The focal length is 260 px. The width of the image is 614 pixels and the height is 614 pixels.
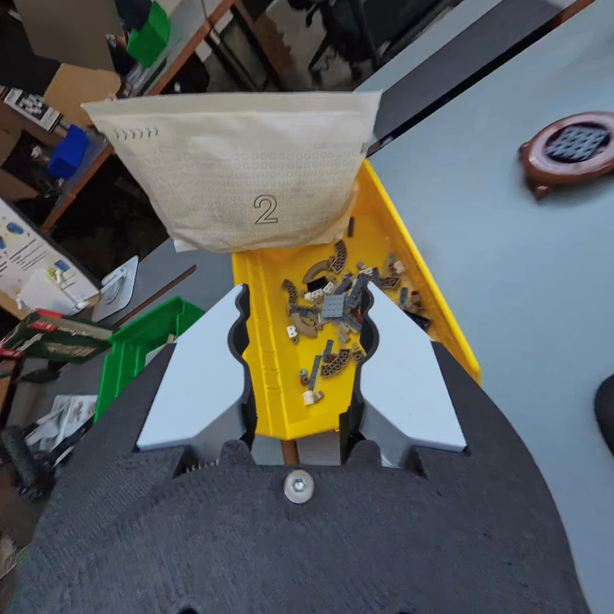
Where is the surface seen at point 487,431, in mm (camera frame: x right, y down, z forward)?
(44, 31, 63)

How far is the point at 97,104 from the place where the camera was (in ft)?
0.614

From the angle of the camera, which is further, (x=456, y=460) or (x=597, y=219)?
(x=597, y=219)

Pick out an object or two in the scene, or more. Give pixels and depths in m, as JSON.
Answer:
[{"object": "tabletop", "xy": [515, 265], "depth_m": 0.273}, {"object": "yellow bin", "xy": [439, 300], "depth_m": 0.205}, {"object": "paper bag", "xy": [239, 172], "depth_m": 0.259}]

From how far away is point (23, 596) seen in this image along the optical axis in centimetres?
4.1

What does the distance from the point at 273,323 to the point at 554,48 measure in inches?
19.43

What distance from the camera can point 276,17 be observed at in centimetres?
254.8

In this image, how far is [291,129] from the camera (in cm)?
23.8

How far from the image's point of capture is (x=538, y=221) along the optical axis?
273mm

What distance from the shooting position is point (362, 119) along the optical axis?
251 millimetres

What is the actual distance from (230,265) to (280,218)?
23.5cm

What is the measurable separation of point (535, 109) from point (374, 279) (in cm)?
27.6

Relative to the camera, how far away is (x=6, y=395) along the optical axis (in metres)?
0.977

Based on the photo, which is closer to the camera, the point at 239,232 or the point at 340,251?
the point at 239,232

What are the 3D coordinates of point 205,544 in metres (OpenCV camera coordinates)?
(-0.017, 0.040, 0.043)

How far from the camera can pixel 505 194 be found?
0.298 meters

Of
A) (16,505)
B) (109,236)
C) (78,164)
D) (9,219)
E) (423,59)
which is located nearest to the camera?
(423,59)

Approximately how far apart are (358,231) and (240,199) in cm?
18.1
